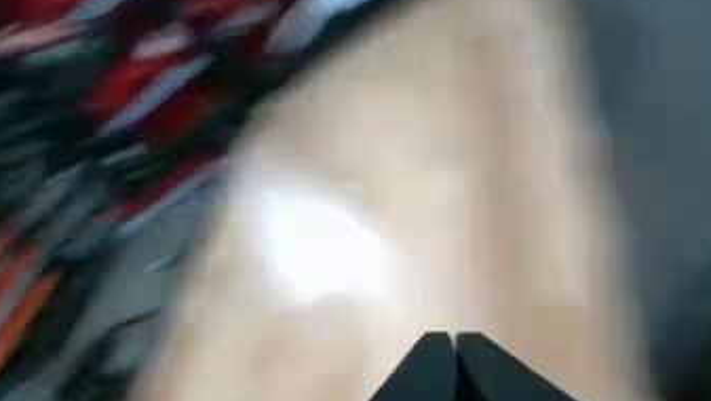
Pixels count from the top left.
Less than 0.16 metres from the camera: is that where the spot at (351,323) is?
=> no
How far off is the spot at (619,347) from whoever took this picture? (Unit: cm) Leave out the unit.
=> 24.7
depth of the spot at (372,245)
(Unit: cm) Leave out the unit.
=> 41.8
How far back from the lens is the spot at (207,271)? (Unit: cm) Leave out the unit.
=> 56.3
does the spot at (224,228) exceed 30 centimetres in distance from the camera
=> yes
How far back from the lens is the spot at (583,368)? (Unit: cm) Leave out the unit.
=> 25.1
